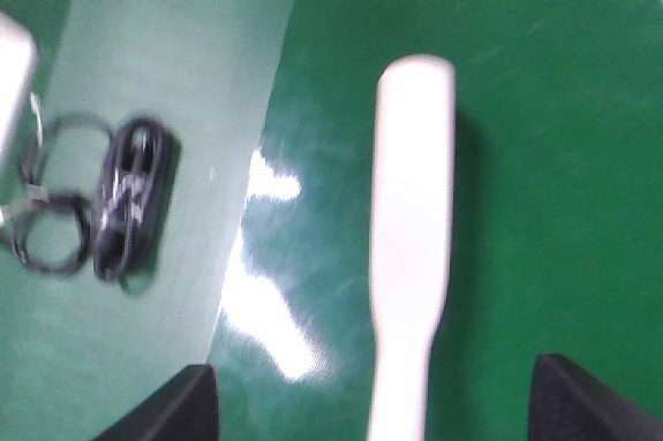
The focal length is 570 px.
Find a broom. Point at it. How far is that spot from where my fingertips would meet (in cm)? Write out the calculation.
Where the fingertips would meet: at (370, 399), depth ≈ 12.0 cm
Broom: at (409, 207), depth ≈ 27.7 cm
Ahead = object depth − fingertip depth = 27.7 − 12.0 = 15.7 cm
Right of the fingertips ≈ 1.9 cm
Down from the fingertips ≈ -5.4 cm
Distance = √(ahead² + right² + down²) = √(15.7² + 1.9² + (-5.4)²) = 16.7 cm
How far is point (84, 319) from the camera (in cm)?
34.0
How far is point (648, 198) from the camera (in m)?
0.324
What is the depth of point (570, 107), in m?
0.339
